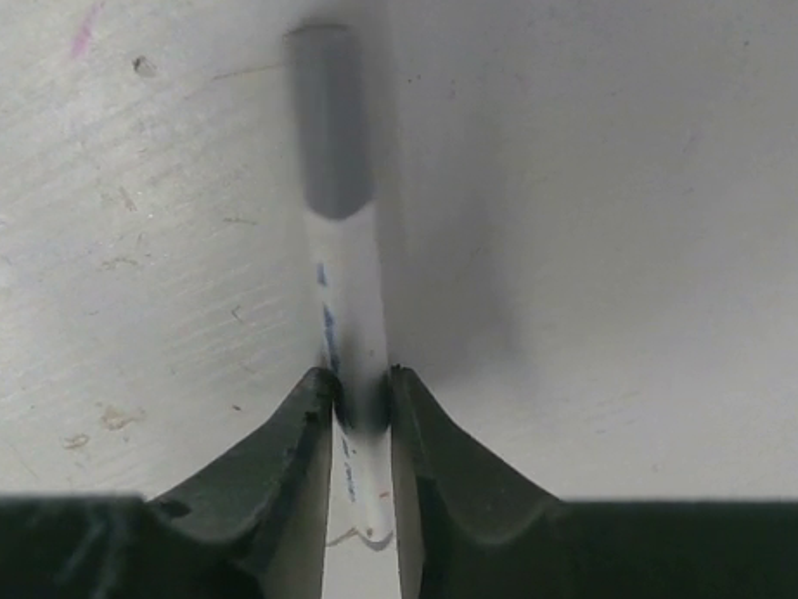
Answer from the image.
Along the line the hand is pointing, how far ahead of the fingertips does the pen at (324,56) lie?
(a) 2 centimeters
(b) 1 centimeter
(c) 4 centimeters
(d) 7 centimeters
(a) 2 centimeters
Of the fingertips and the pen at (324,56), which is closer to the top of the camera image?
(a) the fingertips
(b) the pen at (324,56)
(b) the pen at (324,56)
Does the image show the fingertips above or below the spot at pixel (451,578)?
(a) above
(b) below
(a) above
